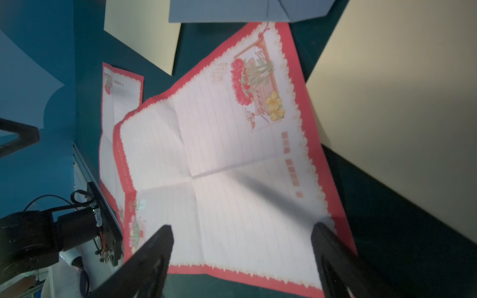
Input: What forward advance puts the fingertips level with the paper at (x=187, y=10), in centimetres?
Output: 10.2
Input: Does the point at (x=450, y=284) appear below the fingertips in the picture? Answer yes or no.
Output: yes
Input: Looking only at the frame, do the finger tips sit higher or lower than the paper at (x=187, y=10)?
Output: lower
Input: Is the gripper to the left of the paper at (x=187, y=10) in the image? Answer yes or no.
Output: no
